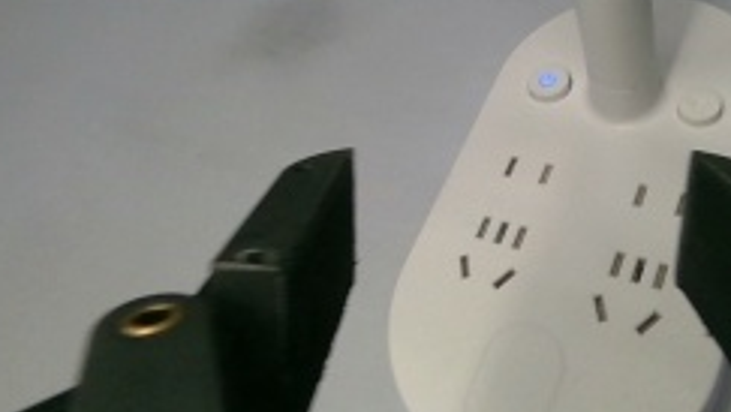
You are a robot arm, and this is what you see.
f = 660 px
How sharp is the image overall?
The image is somewhat soft and grainy, without crisp fine detail.
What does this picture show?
Two black gripper jaws are held over a grey surface and a white power strip-like base with socket slots, two round buttons, one of them lit blue, and an upright post.
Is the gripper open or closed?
The gripper is open, with a wide gap between its jaws.
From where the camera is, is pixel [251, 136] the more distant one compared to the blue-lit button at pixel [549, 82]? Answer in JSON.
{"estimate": true}
